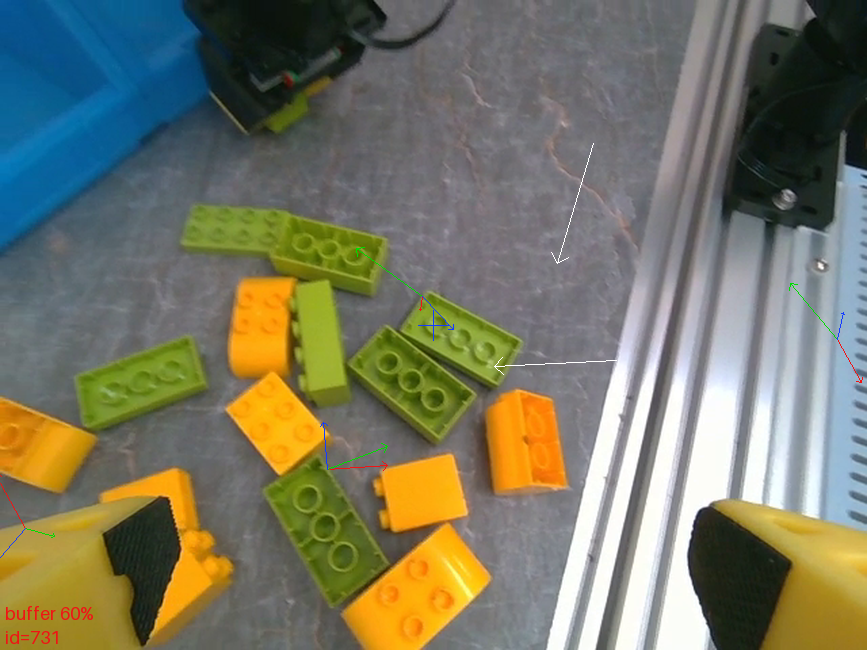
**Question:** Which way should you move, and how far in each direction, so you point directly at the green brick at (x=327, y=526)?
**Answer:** left 5.2 cm and down 12.9 cm

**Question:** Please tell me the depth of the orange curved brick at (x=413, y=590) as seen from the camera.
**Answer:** roughly 22.7 cm

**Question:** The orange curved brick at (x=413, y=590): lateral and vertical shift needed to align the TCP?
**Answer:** left 0.8 cm and down 12.8 cm

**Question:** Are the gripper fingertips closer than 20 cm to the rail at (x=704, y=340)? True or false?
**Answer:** false

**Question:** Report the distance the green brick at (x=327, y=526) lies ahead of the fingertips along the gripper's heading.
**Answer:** roughly 12.1 cm

